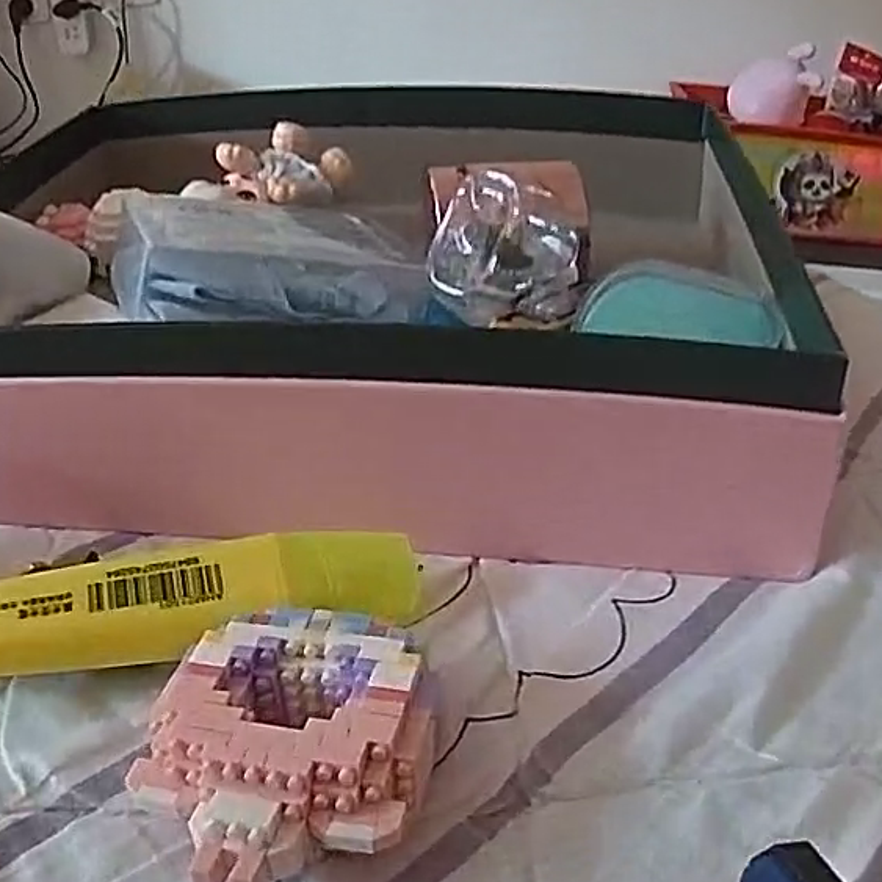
Quick check: how far is the yellow highlighter near (148, 603) from the pastel brick model near (295, 732)? Roughly is fine.
approximately 2 in
Which is closer to the camera if you compare the pastel brick model near (295, 732) and the yellow highlighter near (148, 603)?
the pastel brick model
Measure the width of the pastel brick model near (295, 732) from the image. Roughly is fine.
approximately 2 in
